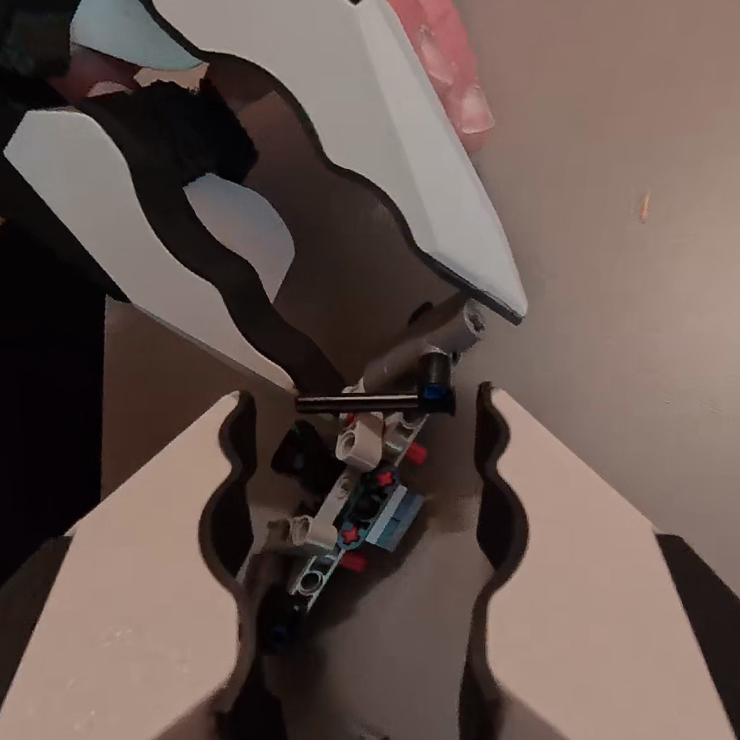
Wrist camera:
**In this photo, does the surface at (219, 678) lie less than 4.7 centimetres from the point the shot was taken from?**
No.

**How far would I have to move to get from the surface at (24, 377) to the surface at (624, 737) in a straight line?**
Around 26.4 centimetres.

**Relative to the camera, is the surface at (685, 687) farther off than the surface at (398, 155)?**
No.

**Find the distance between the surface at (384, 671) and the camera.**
Around 15.3 centimetres.

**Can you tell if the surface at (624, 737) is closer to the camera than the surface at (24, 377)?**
Yes.

